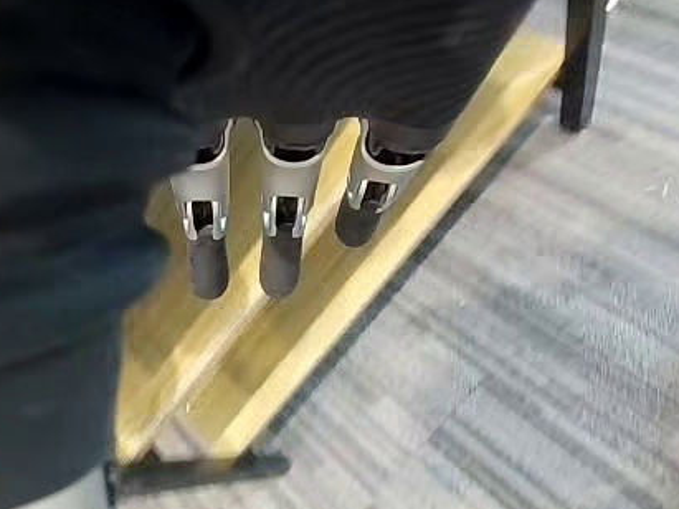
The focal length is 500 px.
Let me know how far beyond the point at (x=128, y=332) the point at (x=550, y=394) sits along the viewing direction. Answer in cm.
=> 17.2
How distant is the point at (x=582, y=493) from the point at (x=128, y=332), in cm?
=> 44.8
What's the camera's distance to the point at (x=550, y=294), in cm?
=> 56.7
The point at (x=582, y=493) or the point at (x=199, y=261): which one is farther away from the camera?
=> point at (x=582, y=493)
